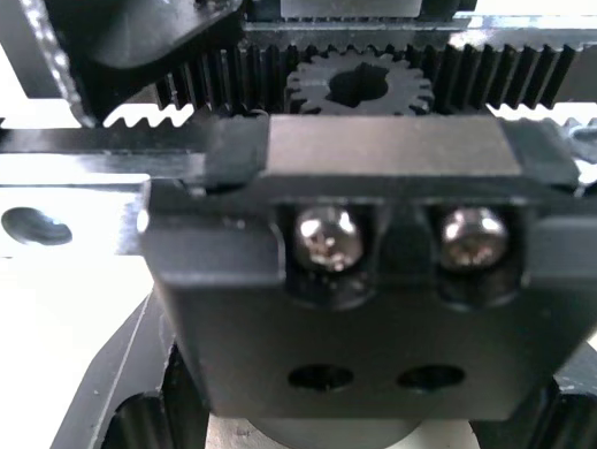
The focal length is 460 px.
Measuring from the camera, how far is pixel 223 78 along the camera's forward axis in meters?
0.065

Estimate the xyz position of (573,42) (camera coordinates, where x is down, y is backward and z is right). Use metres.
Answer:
(-0.026, -0.063, 0.038)

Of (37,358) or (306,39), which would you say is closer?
(306,39)

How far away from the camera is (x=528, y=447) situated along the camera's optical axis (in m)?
0.071

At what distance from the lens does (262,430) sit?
0.260ft

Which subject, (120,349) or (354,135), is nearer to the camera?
(354,135)

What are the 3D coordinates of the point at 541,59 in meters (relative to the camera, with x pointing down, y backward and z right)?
(-0.024, -0.066, 0.035)

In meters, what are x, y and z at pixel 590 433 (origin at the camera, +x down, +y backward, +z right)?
(0.030, -0.063, 0.042)

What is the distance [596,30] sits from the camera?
0.063 meters

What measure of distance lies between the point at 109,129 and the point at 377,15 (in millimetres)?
41

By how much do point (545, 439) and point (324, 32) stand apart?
0.069 metres

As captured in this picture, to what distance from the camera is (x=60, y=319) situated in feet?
0.334

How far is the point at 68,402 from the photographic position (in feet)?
0.274

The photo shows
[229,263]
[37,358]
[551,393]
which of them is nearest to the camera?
[229,263]

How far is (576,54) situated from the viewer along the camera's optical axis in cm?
6.4

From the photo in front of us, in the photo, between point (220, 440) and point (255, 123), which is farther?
point (220, 440)

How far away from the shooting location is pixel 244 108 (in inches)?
2.66

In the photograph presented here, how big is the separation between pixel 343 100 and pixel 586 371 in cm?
5.2

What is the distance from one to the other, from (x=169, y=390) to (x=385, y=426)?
0.128 ft

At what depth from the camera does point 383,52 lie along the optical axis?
2.55 inches

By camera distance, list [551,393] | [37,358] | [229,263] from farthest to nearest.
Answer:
[37,358]
[551,393]
[229,263]

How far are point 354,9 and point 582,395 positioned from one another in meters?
0.063

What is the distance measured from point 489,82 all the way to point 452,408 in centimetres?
4.7
